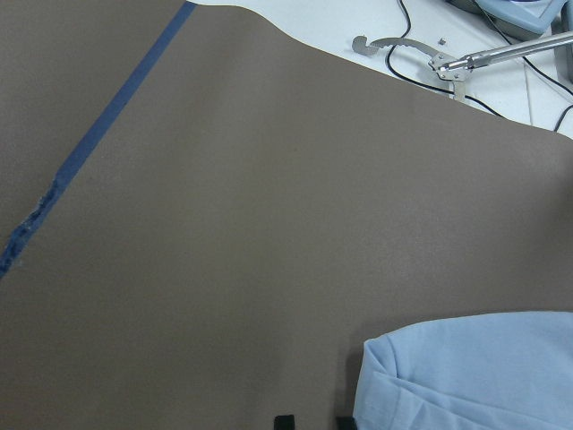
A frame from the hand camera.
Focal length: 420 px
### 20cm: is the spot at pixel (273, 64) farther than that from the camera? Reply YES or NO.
YES

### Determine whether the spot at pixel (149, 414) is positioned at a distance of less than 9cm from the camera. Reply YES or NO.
NO

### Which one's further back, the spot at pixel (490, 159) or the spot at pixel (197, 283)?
spot at pixel (490, 159)

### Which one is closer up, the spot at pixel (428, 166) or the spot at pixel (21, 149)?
spot at pixel (21, 149)

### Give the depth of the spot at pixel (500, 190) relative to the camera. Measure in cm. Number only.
31.7

